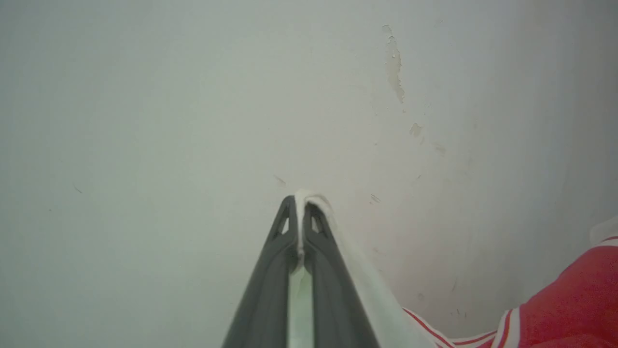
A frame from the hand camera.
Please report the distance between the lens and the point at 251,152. roughly 285 mm
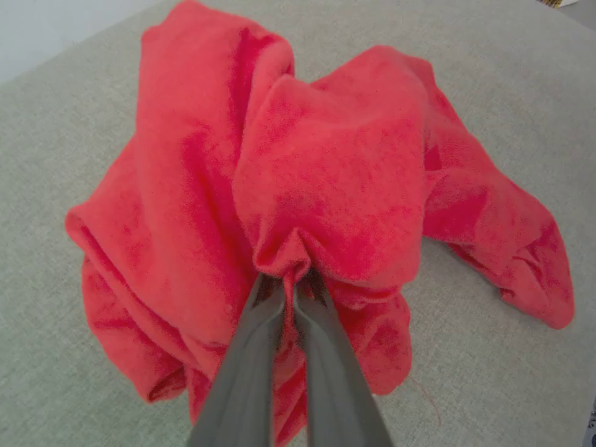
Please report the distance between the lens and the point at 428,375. roughly 154 mm
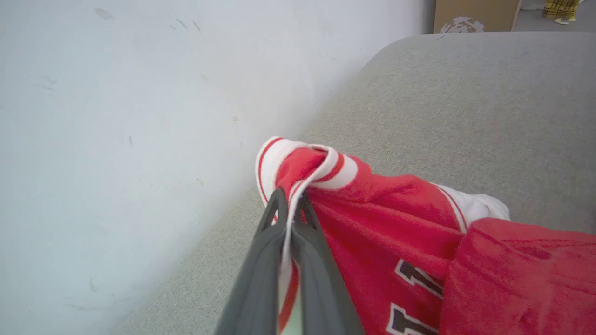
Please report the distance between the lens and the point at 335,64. roughly 520 mm
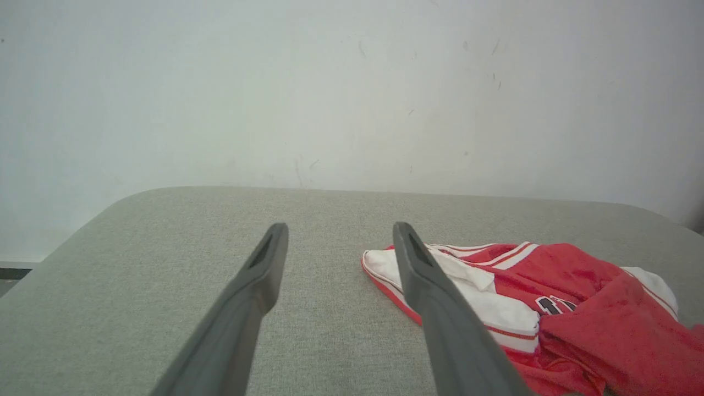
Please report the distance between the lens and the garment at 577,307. roughly 209 mm
